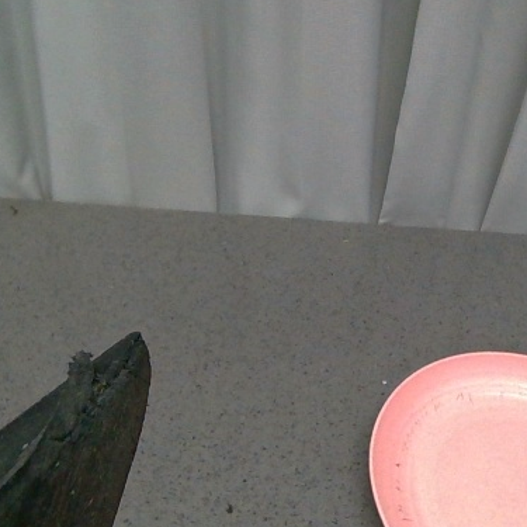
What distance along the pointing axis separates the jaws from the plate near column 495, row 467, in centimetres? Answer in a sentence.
Depth-wise, along the approach, the plate near column 495, row 467 lies in front of the fingers by 19.1 centimetres.

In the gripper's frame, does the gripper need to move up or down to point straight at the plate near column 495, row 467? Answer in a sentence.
In the gripper's own frame, pointing straight at the plate near column 495, row 467 requires the gripper to move down.

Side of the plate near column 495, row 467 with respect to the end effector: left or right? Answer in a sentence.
To grasp the plate near column 495, row 467, the jaws have to slide right.

